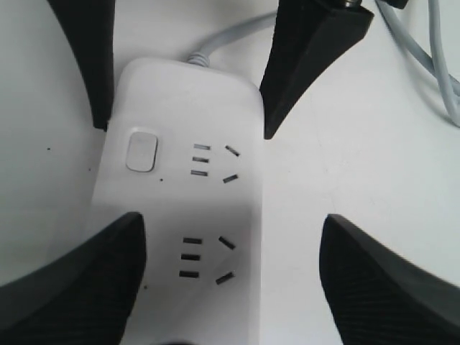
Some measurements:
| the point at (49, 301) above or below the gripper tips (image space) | below |
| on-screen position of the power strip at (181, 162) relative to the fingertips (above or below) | above |
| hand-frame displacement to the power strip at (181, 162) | left: 2 centimeters, up: 2 centimeters, forward: 4 centimeters |
